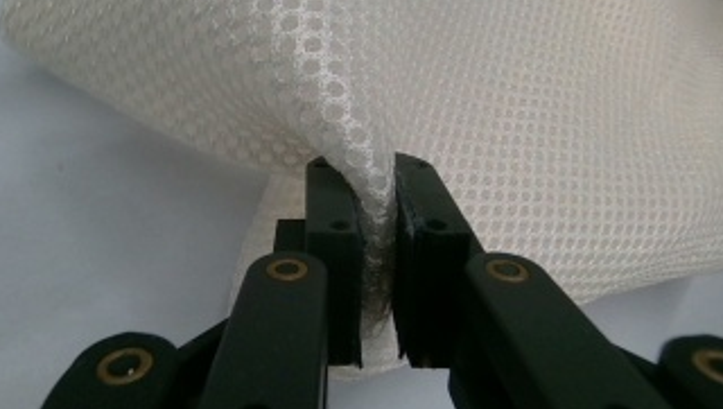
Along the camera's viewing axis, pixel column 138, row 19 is 92 mm out.
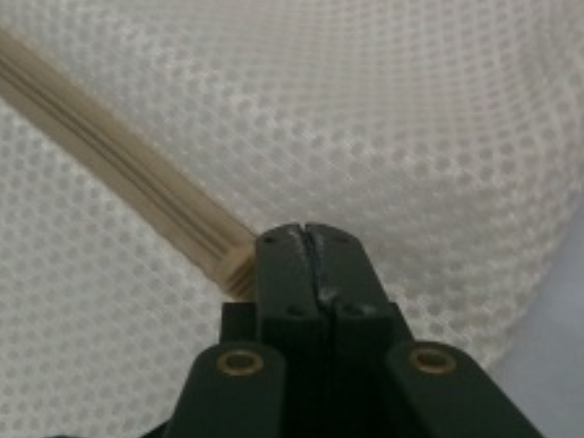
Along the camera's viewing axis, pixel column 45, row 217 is 120 mm out.
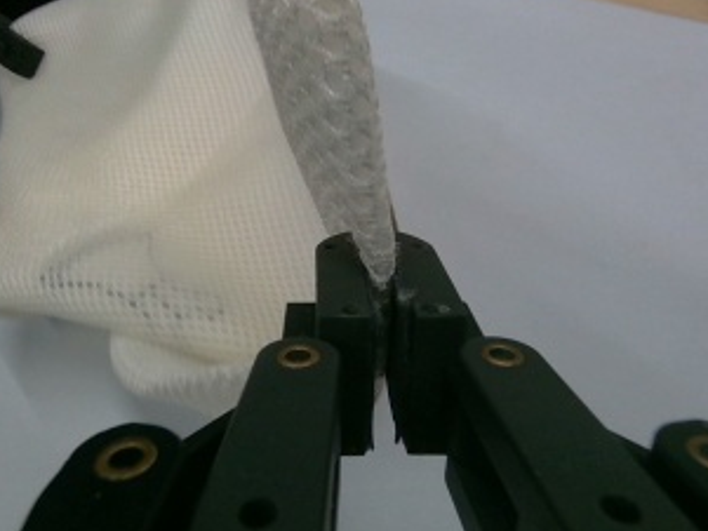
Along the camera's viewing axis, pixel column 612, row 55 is 332 mm out.
